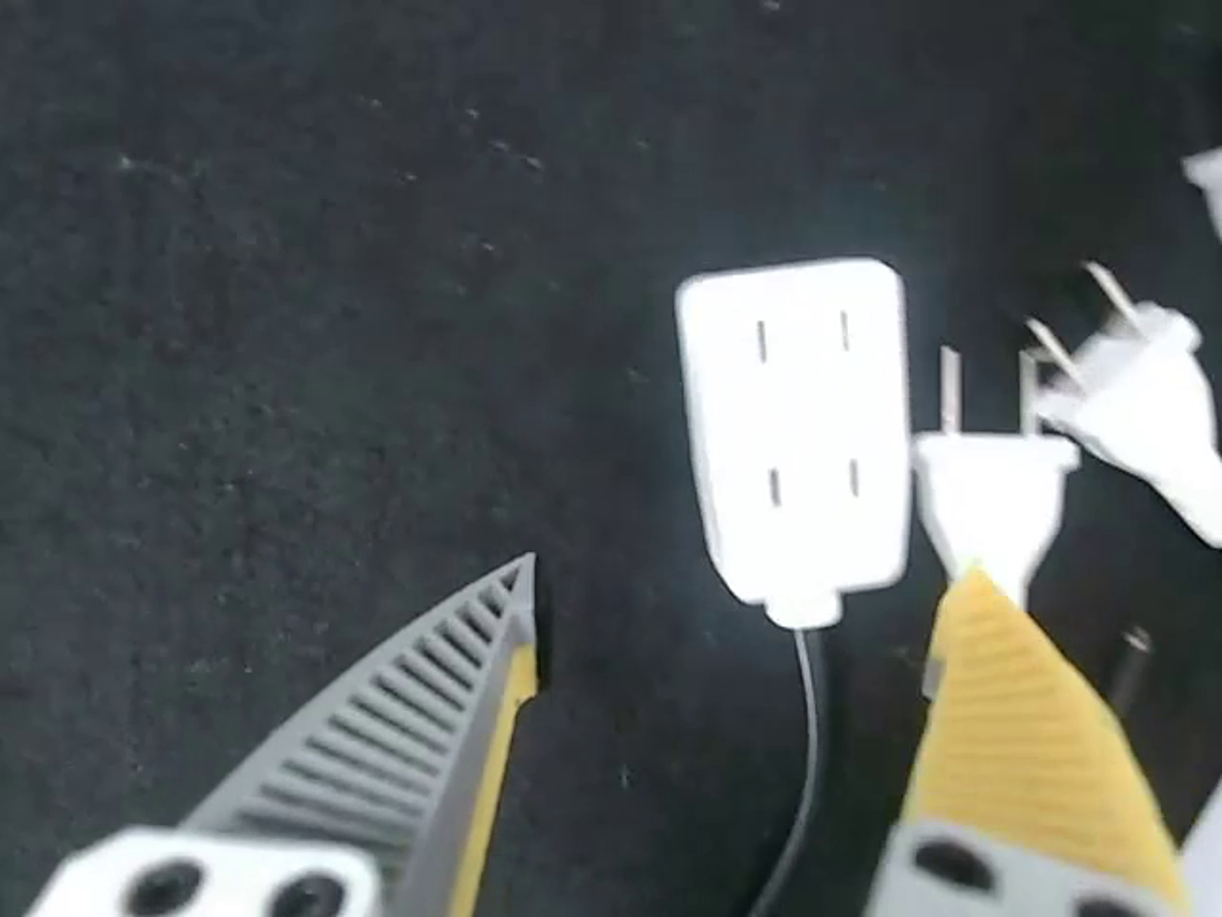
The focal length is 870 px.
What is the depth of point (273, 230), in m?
0.134
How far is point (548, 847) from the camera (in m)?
0.166
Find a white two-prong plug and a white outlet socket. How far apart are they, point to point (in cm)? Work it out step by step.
White two-prong plug: at (993, 495), depth ≈ 13.3 cm
White outlet socket: at (793, 428), depth ≈ 12.8 cm
Offset in the image plane ≈ 3.3 cm
Depth offset = 13.3 - 12.8 = 0.5 cm
Distance = √(offset in the image plane² + depth offset²) = √(3.3² + 0.5²) = 3.3 cm
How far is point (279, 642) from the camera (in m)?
0.153
